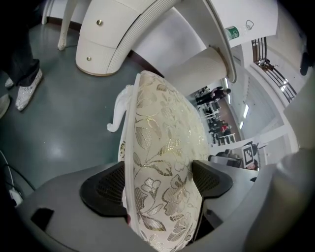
Operator: Tell me which of the point at <200, 70> and the point at <100, 118> sits nearer to the lens.
a. the point at <100, 118>
b. the point at <200, 70>
Robot: a.
Operator: How far does the point at <100, 156> sit from the point at <152, 66>?
a. 217.6 centimetres
b. 101.2 centimetres
Robot: b.
Operator: Looking at this photo, would you say the point at <100, 156> is nearer to the camera than the point at <178, 83>?
a. Yes
b. No
Robot: a.
Operator: depth from camera for the point at <152, 66>
a. 169.0 centimetres
b. 76.3 centimetres
c. 113.5 centimetres
Robot: b.
Operator: From this vantage point, how far off is the point at <160, 70>?
a. 82.3 centimetres
b. 38.0 centimetres
Robot: a.
Operator: Distance of the point at <208, 81> from the lens?
a. 23.7 centimetres
b. 50.6 centimetres
Robot: b.
Operator: dist the point at <200, 70> to the point at <100, 118>?
a. 45.2 centimetres
b. 72.3 centimetres
c. 28.3 centimetres
Robot: b.
